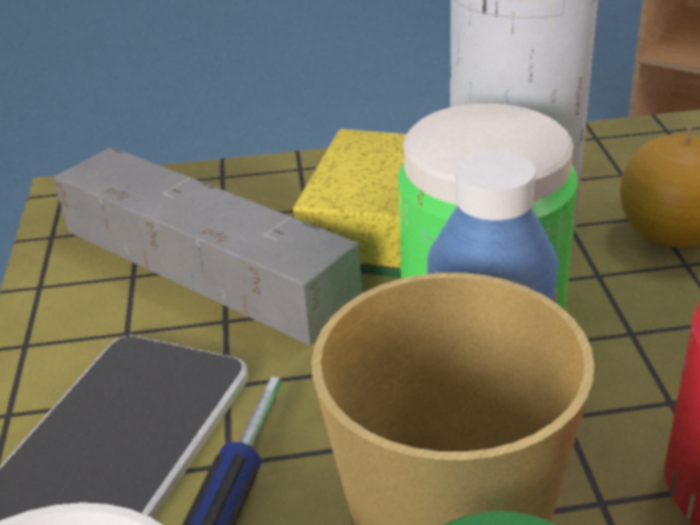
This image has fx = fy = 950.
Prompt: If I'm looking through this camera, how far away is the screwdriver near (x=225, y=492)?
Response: 38.6 centimeters.

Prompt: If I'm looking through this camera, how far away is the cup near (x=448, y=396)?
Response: 36.6 centimeters.

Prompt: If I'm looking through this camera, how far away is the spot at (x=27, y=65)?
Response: 253.5 centimeters.

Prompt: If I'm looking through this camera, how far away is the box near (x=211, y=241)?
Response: 49.9 centimeters.

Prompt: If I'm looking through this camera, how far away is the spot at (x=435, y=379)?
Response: 36.2 centimeters.

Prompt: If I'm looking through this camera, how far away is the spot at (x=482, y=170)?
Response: 35.7 centimeters.

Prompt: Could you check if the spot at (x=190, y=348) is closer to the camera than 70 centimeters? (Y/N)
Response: Y.

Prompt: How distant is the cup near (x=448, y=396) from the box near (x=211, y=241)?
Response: 18.4 centimeters.

